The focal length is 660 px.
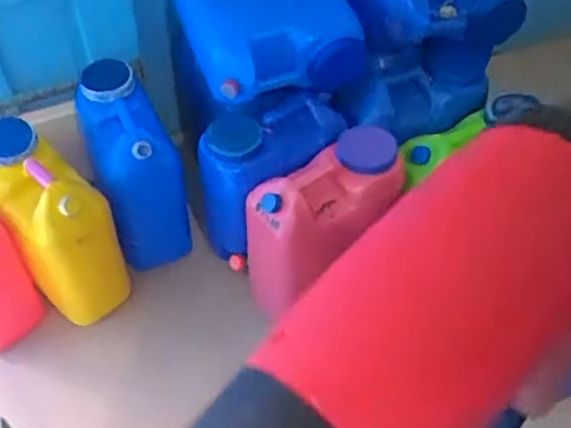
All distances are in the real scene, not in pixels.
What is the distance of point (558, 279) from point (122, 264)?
4.404 ft

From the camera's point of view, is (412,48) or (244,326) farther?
(244,326)

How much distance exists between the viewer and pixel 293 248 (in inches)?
51.92

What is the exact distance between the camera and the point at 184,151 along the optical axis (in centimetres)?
166.2

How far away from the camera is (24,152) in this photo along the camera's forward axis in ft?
4.165

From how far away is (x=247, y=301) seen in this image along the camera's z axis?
1.661 m

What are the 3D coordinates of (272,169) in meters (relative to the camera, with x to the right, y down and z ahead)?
(-0.029, -0.095, 1.412)

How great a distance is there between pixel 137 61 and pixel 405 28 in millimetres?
588

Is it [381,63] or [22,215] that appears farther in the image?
[381,63]

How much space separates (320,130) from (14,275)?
0.727 meters

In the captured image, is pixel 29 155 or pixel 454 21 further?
pixel 454 21

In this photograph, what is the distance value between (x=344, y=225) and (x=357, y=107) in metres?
0.343

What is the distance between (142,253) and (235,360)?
1.233 feet

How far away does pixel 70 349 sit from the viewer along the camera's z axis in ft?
4.943

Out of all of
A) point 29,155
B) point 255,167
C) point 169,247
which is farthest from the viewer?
point 169,247

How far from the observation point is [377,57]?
4.864 feet

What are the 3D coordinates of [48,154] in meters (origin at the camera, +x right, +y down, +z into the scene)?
(-0.471, -0.119, 1.277)

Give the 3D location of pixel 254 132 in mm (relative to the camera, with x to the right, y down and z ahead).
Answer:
(-67, -170, 1388)

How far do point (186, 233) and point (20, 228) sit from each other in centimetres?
38.9

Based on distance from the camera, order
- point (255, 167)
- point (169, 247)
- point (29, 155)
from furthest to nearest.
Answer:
point (169, 247) → point (255, 167) → point (29, 155)

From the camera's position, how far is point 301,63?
136.1 centimetres

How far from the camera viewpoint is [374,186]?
1.345m

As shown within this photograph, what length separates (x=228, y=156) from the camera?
1331 mm
